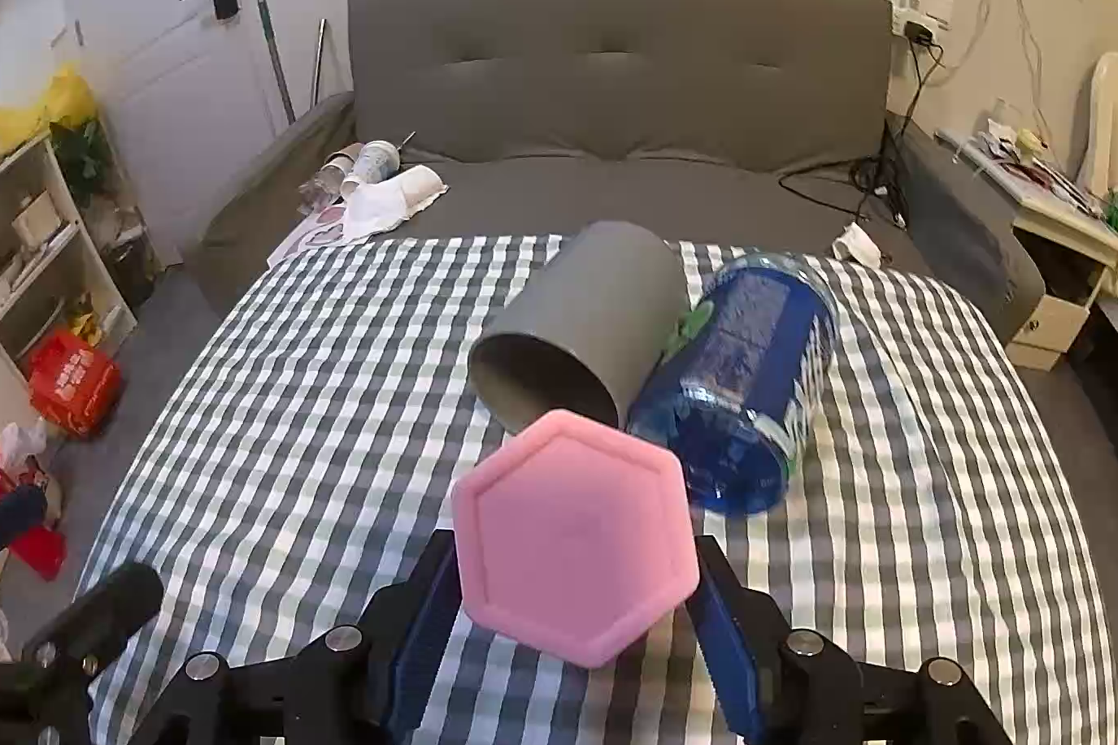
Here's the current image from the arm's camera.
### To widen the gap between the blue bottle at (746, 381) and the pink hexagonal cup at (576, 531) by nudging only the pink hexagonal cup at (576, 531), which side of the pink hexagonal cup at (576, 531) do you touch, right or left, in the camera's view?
right

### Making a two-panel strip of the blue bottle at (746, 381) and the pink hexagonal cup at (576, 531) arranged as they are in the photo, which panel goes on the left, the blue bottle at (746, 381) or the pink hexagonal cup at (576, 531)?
the pink hexagonal cup

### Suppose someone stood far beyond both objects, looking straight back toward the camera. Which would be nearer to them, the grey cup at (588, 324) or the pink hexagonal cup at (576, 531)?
the grey cup

